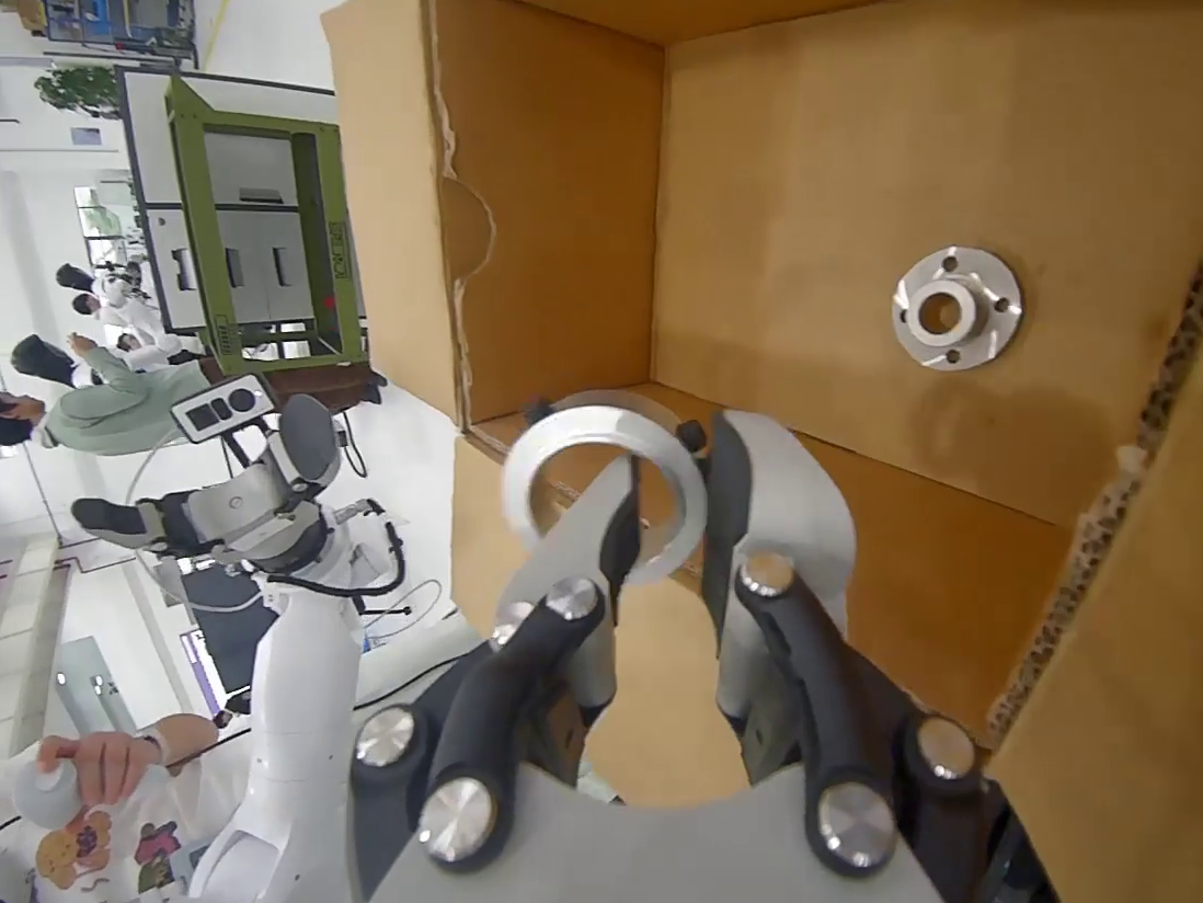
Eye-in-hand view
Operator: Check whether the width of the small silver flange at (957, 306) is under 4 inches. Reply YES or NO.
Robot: YES
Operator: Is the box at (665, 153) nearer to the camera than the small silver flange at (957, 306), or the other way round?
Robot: Measured from the camera, the closer of the small silver flange at (957, 306) and the box at (665, 153) is the small silver flange.
